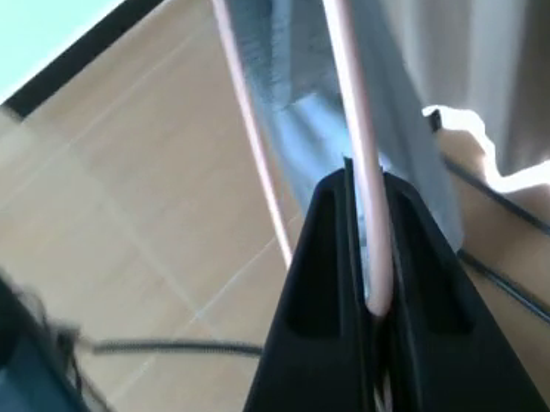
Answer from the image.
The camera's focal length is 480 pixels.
Q: Which is nearer to the camera, would you say: the spot at (46,287) or the spot at (45,155)?
A: the spot at (46,287)
Q: Could you check which is nearer to the camera, the spot at (147,96) or the spot at (544,325)?
A: the spot at (544,325)
Q: The spot at (59,74) — depth?
A: 6.1 ft
Q: Compare the spot at (501,297) with the spot at (96,18): which one is closer to the camera?
A: the spot at (501,297)
